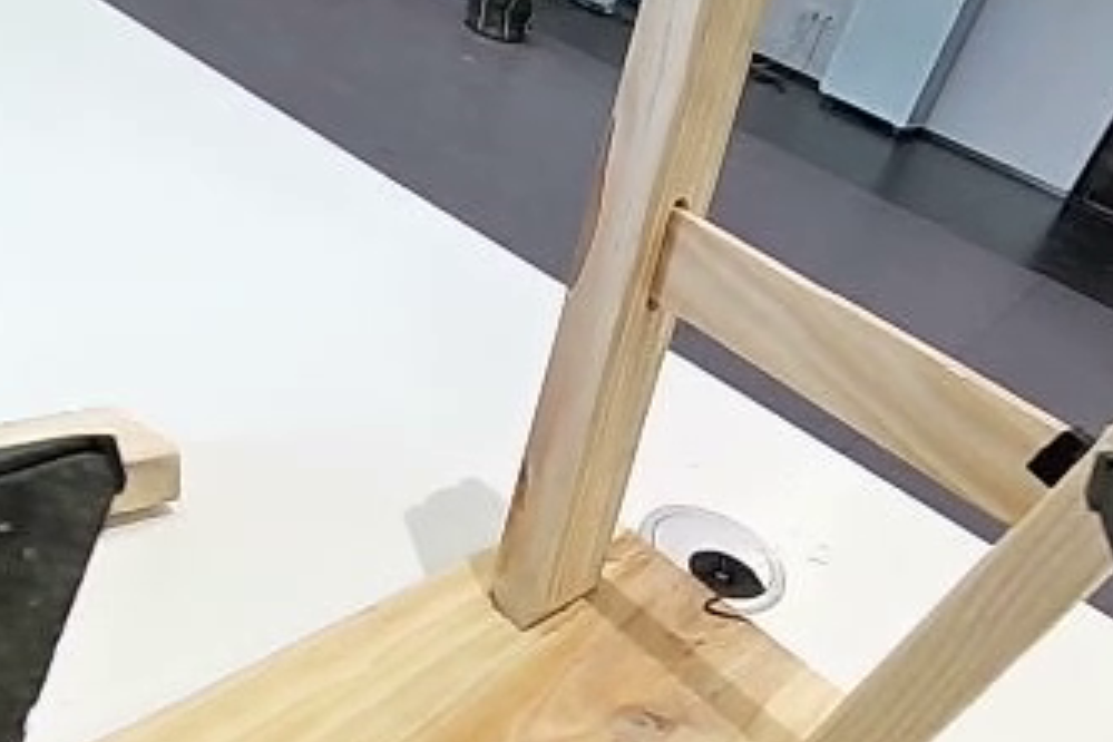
width of the wooden bar at column 957, row 426 in scene: 1.0 inches
depth to the wooden bar at column 957, row 426: 9.0 inches
longest side of the wooden bar at column 957, row 426: 4.1 inches
